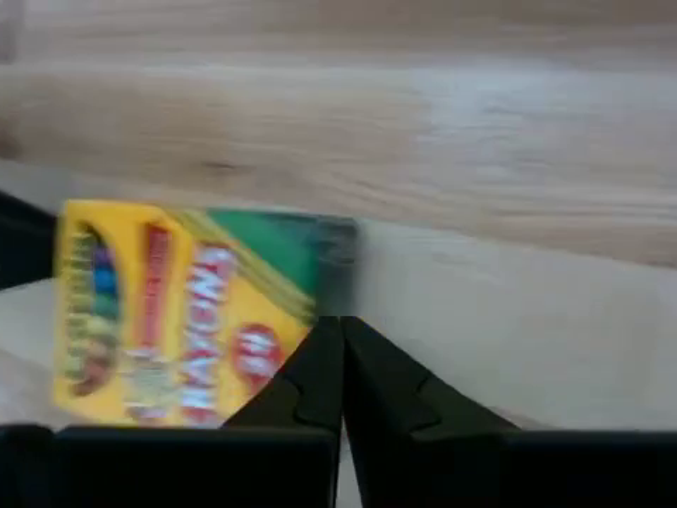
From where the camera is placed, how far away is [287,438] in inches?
1.35

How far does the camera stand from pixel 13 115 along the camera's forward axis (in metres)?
0.194

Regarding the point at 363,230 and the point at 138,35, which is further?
the point at 138,35

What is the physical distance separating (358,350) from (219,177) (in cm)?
9.3

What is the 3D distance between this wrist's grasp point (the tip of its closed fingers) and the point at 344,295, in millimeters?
25

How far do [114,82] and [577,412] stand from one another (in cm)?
18.8

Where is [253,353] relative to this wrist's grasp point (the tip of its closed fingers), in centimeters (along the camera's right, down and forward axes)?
(-2.2, 0.7, 0.7)

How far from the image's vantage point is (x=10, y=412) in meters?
0.198

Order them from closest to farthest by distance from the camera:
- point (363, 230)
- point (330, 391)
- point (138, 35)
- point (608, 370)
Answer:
point (330, 391) → point (608, 370) → point (363, 230) → point (138, 35)

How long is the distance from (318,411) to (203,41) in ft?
0.460

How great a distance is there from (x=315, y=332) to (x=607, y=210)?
7.6 cm

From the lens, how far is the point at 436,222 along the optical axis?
0.421ft

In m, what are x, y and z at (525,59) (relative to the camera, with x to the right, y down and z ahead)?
(0.047, -0.049, 0.120)

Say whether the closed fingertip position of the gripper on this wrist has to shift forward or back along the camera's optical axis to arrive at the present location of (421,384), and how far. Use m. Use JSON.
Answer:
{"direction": "back", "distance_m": 0.038}

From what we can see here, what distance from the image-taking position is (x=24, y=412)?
0.637 ft

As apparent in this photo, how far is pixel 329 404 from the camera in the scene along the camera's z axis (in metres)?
0.065

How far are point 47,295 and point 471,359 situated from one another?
173mm

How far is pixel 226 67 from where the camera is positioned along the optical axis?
5.98 inches

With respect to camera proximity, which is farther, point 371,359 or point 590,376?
point 590,376

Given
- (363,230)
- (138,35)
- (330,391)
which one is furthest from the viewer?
(138,35)

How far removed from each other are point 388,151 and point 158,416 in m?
0.101

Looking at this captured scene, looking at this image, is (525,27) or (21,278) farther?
(21,278)

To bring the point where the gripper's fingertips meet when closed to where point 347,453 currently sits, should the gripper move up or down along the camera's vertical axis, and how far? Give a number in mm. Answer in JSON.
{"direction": "down", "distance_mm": 41}

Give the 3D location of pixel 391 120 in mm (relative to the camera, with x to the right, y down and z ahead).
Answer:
(15, -38, 132)

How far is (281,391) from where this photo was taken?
2.63 inches

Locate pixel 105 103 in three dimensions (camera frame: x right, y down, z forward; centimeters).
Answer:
(-9.2, -5.9, 17.3)

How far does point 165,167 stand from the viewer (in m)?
0.162
